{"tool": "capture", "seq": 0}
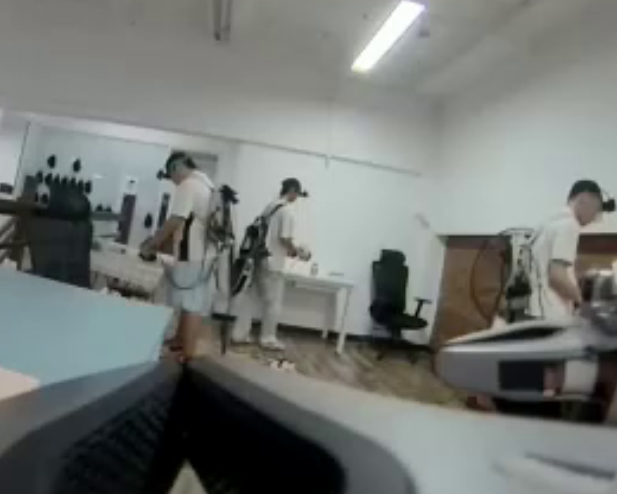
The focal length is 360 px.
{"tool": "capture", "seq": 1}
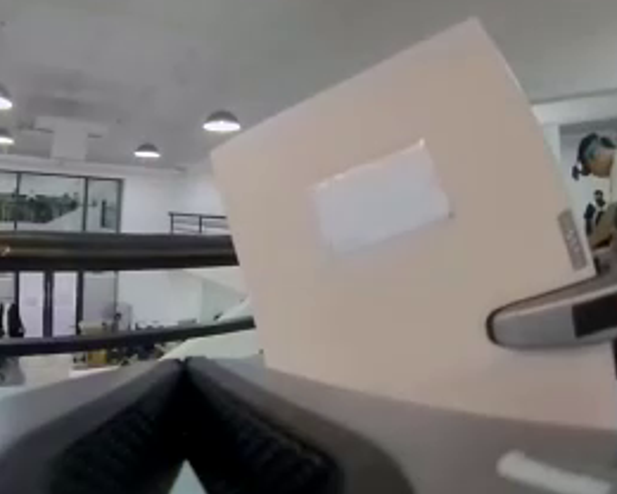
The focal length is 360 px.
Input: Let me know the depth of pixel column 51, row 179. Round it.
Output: 5.4 m
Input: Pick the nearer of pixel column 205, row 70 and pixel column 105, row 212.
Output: pixel column 205, row 70
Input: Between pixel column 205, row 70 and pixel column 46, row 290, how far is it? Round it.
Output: 5.2 m
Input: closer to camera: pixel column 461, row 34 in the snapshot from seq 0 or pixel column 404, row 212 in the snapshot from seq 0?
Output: pixel column 461, row 34 in the snapshot from seq 0
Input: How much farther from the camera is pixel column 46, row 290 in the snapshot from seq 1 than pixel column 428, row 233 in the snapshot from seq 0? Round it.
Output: 0.8 m
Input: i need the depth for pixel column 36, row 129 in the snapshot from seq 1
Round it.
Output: 4.6 m
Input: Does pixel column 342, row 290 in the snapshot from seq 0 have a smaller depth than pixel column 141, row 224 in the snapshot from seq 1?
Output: yes
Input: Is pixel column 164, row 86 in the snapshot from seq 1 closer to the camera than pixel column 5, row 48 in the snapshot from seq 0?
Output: no
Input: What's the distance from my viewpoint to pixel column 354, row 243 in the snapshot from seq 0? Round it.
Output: 4.8 m
